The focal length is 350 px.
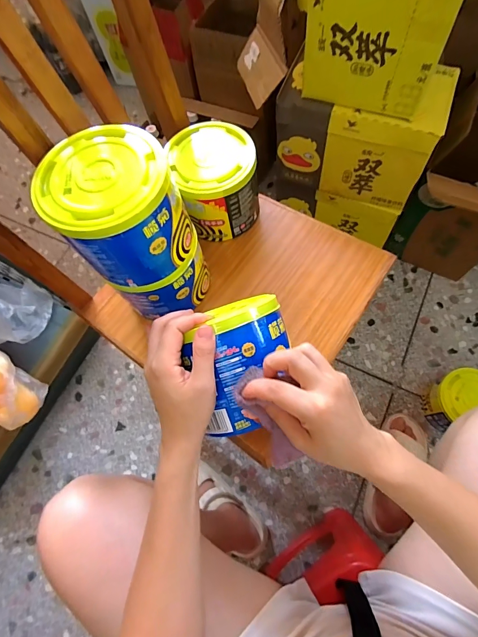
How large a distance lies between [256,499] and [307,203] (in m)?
0.74

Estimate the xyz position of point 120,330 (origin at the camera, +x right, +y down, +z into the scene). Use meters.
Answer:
(-0.179, 0.016, 0.541)

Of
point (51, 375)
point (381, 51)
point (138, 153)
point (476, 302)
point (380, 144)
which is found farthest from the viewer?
point (476, 302)

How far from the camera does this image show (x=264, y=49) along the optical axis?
25.56 inches

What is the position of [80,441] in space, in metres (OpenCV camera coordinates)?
(-0.393, 0.305, 0.901)

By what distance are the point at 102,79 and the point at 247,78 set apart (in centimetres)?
40.6

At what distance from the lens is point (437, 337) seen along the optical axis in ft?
2.96

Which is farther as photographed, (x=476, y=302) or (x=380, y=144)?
(x=476, y=302)

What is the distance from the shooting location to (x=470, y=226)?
76.1 centimetres

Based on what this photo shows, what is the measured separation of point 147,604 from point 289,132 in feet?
2.52

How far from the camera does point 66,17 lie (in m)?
0.34

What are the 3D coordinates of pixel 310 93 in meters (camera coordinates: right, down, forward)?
(0.135, -0.423, 0.632)

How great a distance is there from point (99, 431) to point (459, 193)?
0.97 m

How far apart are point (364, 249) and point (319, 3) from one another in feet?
1.23

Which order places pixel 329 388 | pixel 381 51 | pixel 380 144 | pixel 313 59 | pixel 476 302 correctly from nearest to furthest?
pixel 329 388
pixel 381 51
pixel 313 59
pixel 380 144
pixel 476 302

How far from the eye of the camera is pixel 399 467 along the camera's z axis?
0.32 m

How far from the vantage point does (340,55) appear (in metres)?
0.55

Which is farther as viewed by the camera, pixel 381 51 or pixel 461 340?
pixel 461 340

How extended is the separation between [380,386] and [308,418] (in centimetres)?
66.4

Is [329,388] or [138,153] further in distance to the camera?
[138,153]

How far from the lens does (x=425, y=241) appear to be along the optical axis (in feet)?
2.87

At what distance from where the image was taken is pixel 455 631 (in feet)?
1.33

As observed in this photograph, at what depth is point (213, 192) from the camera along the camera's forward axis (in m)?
0.47
